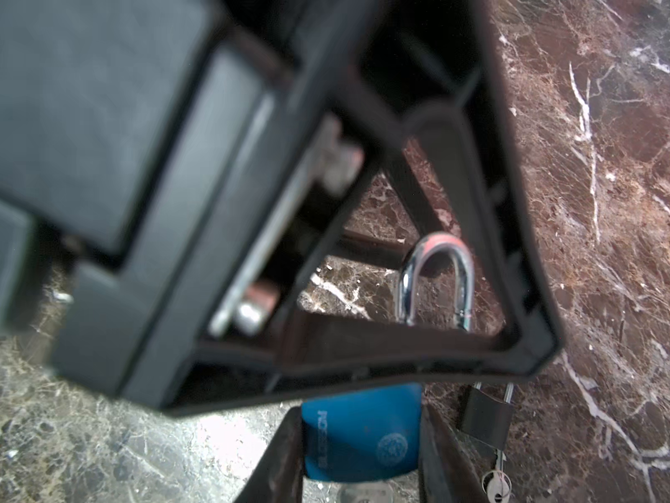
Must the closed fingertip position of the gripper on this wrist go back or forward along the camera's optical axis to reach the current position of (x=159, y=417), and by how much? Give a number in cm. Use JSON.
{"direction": "forward", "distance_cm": 9.4}

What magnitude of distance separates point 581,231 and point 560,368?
108mm

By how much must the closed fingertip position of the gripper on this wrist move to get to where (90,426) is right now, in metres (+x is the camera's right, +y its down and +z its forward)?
(-0.159, 0.049, 0.093)

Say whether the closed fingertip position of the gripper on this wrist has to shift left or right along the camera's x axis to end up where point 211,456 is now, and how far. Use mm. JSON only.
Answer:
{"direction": "left", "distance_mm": 84}

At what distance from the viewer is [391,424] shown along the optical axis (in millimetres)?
76

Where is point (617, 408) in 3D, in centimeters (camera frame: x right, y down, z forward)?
(20.8, 10.8, 18.6)

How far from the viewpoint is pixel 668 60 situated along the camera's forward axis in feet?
0.87

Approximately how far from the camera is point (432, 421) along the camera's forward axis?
0.07 meters

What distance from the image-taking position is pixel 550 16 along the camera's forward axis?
0.903ft

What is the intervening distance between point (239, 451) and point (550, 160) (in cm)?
32.2

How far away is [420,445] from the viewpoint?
0.07 m

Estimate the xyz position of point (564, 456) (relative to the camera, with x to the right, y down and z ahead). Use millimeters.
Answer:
(161, 134, 179)

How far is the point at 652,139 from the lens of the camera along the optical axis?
242 millimetres

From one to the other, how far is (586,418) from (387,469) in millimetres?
207

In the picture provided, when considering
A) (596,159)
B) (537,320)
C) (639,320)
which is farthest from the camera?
(596,159)

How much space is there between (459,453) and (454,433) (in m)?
0.15

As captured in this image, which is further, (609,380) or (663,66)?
(663,66)

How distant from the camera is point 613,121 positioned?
246 millimetres

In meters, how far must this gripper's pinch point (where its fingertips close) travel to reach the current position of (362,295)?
0.12

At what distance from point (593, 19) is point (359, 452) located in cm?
42.8

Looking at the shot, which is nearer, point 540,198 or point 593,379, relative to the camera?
point 593,379

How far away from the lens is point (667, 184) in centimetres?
23.1

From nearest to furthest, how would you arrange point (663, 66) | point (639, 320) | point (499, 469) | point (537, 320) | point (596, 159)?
1. point (537, 320)
2. point (499, 469)
3. point (639, 320)
4. point (596, 159)
5. point (663, 66)

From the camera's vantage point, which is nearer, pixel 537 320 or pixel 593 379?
pixel 537 320

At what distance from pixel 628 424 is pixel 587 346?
0.185 ft

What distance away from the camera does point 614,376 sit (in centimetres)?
19.2

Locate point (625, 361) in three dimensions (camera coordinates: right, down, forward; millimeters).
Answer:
(222, 78, 194)
